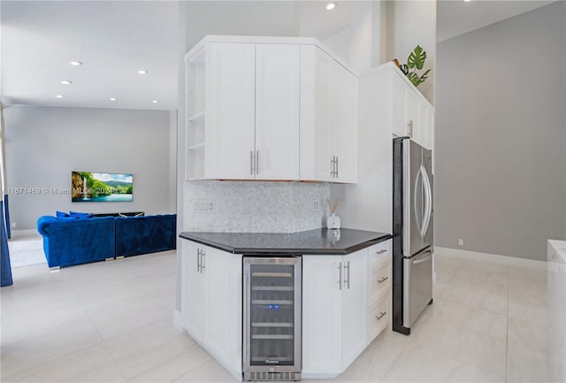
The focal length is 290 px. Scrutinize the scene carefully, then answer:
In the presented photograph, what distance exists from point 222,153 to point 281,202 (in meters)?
0.72

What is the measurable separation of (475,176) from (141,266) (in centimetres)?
578

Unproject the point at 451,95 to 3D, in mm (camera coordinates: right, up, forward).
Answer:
(3023, 1714, 5211)

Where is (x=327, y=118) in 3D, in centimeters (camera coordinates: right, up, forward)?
(36, 59, 235)

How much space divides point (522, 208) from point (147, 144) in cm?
877

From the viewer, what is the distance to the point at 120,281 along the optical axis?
3939 mm

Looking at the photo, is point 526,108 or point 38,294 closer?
point 38,294

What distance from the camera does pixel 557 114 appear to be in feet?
13.9

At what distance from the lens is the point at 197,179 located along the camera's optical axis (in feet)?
7.76

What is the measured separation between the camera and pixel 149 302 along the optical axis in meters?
3.22

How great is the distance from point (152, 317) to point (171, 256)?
258 centimetres

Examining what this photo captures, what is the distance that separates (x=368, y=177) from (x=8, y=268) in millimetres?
4611

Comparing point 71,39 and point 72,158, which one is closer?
point 71,39

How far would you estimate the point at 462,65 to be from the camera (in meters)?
5.08

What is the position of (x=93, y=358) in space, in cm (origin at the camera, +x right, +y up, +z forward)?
(-141, -125, 216)

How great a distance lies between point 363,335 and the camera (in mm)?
2127

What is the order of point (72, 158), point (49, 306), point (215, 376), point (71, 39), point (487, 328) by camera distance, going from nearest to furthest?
point (215, 376) < point (487, 328) < point (49, 306) < point (71, 39) < point (72, 158)

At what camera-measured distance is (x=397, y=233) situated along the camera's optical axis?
247cm

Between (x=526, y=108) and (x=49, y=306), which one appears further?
(x=526, y=108)

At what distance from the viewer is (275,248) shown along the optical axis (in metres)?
1.85

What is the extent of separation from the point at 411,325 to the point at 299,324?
3.96ft

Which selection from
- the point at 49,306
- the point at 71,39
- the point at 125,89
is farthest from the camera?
the point at 125,89

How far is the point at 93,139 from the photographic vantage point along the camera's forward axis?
8023mm
